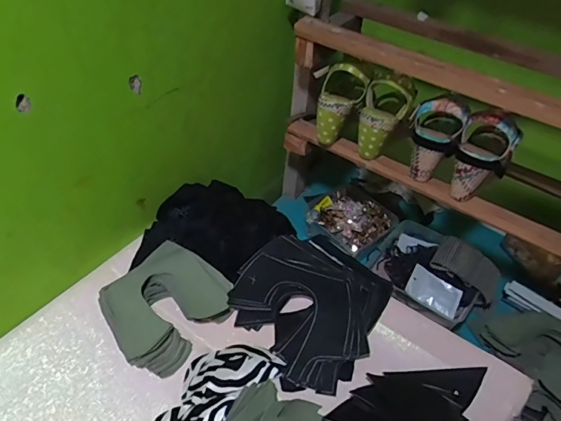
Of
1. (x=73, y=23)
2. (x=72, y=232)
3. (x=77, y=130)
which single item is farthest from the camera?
(x=72, y=232)

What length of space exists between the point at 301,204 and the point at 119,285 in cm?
49.8

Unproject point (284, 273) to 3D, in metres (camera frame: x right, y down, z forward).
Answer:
(0.007, 0.099, 0.677)

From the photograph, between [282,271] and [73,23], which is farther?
[282,271]

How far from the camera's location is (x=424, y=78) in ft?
2.154

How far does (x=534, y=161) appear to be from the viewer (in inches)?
36.89

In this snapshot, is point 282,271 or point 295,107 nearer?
point 282,271

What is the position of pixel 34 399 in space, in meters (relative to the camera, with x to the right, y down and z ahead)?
(-0.313, 0.240, 0.546)

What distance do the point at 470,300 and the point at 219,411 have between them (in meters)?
0.510

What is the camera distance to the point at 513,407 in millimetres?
587

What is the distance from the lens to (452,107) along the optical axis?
0.661m

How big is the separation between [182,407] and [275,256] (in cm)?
25.6

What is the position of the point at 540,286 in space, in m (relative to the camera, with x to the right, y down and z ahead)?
(0.536, 0.156, 0.886)

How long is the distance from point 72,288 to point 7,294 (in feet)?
0.302

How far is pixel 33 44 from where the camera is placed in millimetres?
465

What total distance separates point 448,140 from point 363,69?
0.617ft

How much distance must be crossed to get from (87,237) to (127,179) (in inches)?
4.08

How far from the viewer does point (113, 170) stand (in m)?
0.617

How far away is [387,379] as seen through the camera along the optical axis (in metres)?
0.585

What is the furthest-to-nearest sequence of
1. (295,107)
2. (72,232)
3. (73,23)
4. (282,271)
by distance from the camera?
(295,107)
(282,271)
(72,232)
(73,23)

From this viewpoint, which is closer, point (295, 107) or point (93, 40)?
point (93, 40)

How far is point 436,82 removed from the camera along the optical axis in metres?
0.649

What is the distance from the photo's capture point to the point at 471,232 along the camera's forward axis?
1.004 metres
